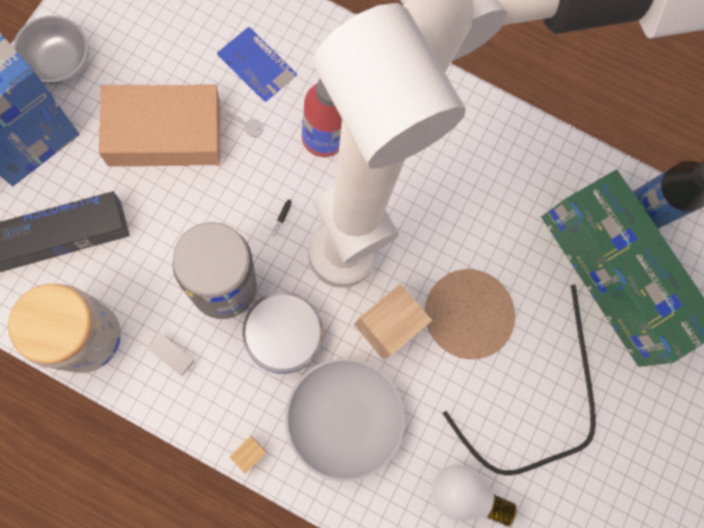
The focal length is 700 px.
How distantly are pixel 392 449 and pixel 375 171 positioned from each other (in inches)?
15.19

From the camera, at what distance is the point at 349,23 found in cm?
34.0

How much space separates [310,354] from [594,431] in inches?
12.58

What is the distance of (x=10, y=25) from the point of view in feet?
5.089

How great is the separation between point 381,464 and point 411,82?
0.480 metres

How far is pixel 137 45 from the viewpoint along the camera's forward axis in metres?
0.812

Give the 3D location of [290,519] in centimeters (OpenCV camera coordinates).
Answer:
(-12.4, 51.1, 139.8)

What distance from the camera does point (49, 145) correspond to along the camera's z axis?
750mm

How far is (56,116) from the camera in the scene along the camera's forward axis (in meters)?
0.717

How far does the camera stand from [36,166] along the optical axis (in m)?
0.764

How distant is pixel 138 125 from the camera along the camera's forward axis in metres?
0.746

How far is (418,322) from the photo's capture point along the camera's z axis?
0.716 m

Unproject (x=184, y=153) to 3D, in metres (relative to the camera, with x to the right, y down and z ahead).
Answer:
(-0.182, -0.120, 0.750)

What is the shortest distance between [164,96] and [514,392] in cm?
50.2

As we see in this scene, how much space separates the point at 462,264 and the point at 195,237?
32.0cm

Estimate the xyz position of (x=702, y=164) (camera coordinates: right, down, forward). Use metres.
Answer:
(0.348, -0.099, 0.708)

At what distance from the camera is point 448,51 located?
1.295 feet
